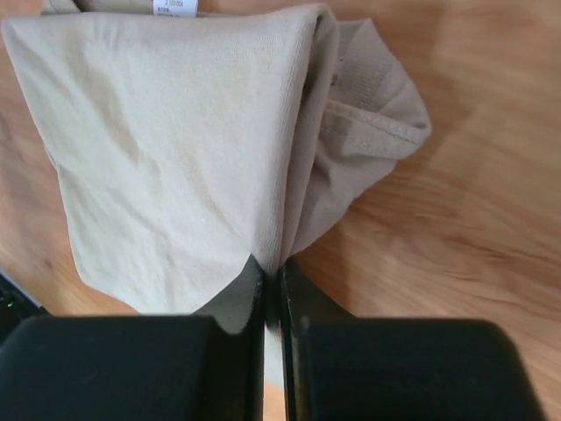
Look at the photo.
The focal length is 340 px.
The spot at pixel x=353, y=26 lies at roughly five inches from the camera.
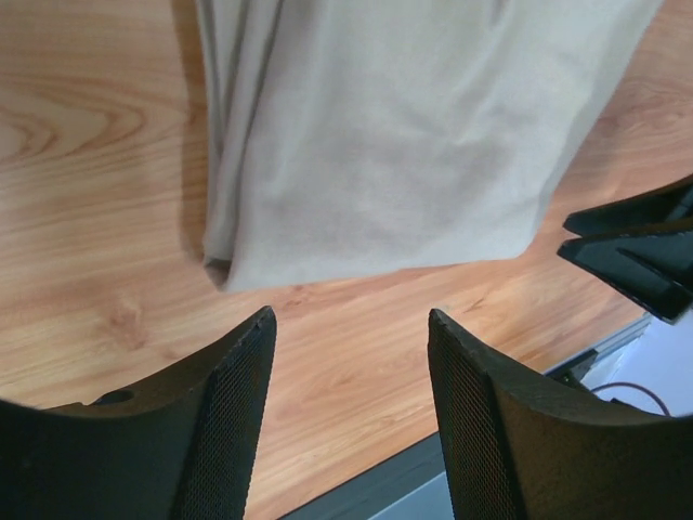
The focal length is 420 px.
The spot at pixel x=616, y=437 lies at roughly two inches from the camera.
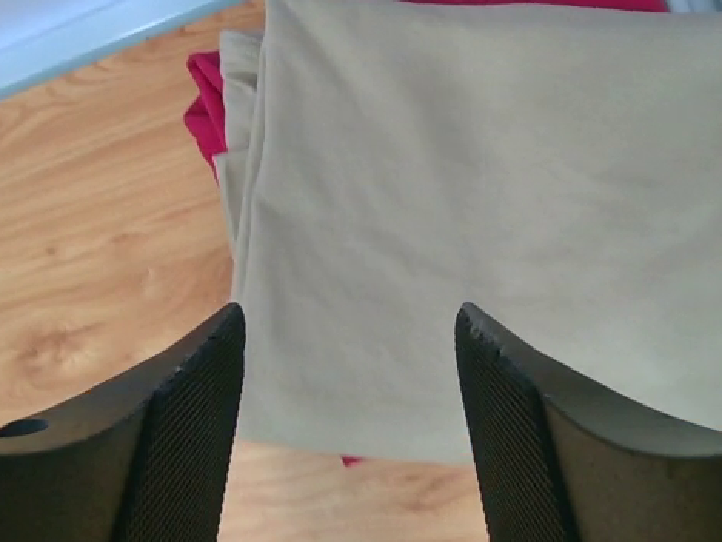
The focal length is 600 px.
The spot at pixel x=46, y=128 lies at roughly thirteen inches from the camera.
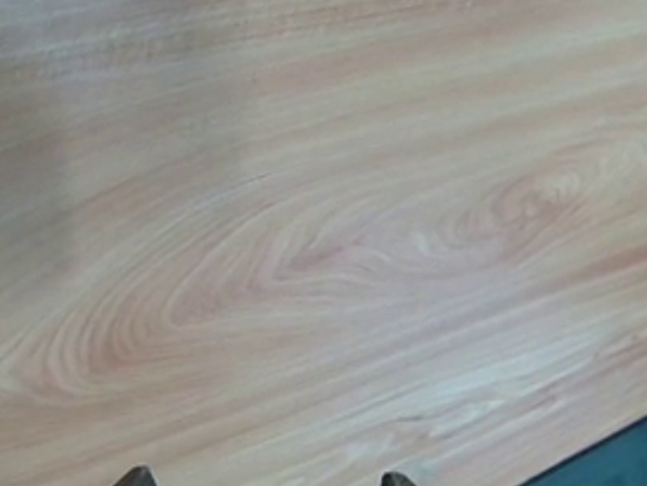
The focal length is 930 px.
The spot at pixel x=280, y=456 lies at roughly ten inches from the camera.
